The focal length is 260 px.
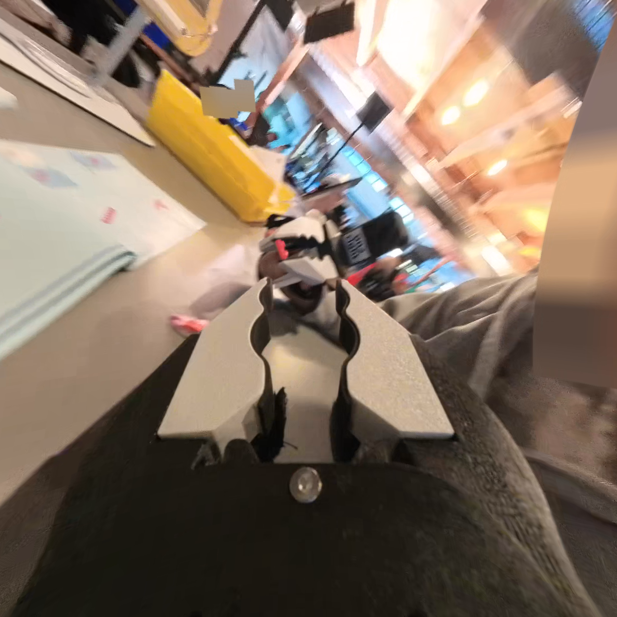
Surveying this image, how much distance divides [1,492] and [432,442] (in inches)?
5.42

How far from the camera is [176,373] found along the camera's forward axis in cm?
7.9

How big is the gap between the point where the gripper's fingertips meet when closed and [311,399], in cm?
15.0

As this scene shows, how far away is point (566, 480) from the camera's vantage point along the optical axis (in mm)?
168

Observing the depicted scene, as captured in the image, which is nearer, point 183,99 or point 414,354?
point 414,354

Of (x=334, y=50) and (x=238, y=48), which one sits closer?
(x=238, y=48)

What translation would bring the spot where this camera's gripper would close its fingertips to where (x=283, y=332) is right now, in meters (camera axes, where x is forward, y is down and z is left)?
(0.168, 0.045, 0.031)

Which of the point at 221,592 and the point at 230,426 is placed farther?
the point at 230,426

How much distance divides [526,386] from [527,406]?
18 mm

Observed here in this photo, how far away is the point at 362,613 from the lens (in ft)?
0.120

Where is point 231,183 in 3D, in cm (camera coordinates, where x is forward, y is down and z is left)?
(51.9, -25.0, 15.4)

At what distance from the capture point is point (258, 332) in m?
0.098

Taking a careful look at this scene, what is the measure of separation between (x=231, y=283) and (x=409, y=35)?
5.795m

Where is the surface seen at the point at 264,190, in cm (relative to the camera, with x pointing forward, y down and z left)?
(51.3, -23.4, 8.7)

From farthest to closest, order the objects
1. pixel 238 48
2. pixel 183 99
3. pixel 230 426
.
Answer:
pixel 238 48 → pixel 183 99 → pixel 230 426

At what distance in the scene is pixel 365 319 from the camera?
0.334 ft

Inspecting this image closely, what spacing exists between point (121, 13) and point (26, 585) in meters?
2.634

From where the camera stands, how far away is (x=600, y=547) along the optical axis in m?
0.144

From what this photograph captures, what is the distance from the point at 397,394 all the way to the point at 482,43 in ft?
16.158

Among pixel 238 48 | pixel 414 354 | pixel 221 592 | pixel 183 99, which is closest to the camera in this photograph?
pixel 221 592

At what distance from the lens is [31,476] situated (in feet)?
0.307

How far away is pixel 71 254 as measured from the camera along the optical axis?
0.455 feet

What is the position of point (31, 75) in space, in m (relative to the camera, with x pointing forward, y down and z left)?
(0.296, -0.266, 0.317)

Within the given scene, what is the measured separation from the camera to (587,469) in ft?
0.555

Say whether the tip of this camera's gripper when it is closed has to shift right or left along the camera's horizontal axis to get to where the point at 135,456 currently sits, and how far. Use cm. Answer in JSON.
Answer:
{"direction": "left", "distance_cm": 3.9}

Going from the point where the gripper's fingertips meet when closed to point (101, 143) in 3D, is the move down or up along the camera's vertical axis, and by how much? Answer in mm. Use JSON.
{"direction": "up", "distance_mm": 185}

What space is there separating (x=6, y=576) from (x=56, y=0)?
10.991 ft
